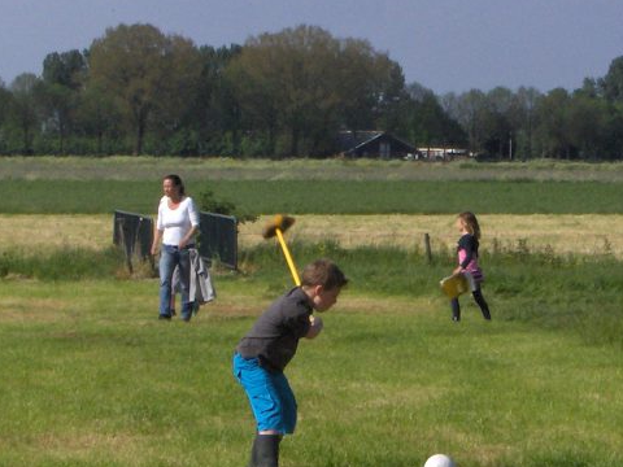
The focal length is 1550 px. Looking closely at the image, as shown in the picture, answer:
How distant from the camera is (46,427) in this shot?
9.78 meters

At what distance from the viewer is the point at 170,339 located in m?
14.9

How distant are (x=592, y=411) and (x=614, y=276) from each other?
1112 centimetres

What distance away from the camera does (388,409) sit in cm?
1070

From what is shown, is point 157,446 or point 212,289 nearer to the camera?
point 157,446

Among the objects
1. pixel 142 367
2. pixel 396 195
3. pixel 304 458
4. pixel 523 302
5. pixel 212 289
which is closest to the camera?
pixel 304 458

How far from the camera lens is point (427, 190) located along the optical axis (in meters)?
74.4

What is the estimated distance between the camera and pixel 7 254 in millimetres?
25536

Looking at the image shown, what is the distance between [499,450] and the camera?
9.16 metres

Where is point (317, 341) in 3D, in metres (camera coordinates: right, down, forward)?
(0.06, 1.03, 14.80)

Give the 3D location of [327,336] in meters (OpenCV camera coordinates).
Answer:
(0.16, 1.01, 15.24)

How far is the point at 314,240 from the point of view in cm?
2978

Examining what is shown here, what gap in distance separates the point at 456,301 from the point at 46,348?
5.21m

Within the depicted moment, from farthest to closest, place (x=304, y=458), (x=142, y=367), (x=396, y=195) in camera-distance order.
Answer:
(x=396, y=195)
(x=142, y=367)
(x=304, y=458)

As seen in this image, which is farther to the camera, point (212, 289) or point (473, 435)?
point (212, 289)

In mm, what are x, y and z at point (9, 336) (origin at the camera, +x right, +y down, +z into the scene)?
(-2928, 1001, 15034)

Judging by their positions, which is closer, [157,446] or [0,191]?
[157,446]

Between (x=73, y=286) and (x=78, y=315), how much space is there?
14.6 feet

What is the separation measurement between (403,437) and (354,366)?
336cm

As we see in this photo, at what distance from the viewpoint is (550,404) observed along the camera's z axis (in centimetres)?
1100

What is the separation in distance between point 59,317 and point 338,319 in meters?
3.19

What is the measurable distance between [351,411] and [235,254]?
44.1ft

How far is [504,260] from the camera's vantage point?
24.3 metres
